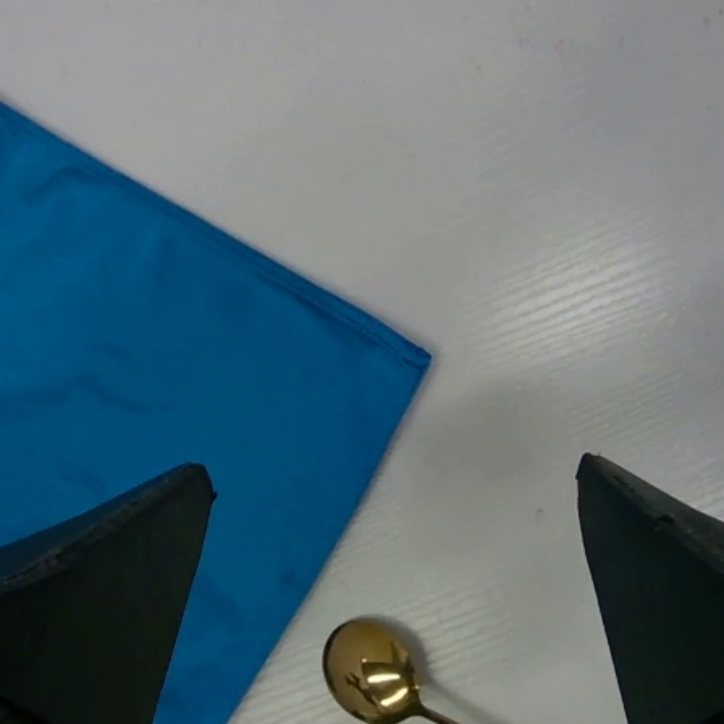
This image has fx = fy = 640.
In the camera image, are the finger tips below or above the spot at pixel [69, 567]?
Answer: above
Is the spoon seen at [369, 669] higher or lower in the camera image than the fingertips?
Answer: lower
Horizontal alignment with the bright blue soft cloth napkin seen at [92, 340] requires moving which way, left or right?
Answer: left
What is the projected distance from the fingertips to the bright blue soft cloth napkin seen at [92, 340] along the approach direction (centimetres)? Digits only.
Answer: 12.9
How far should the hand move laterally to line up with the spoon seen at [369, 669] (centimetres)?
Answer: left: 1.4
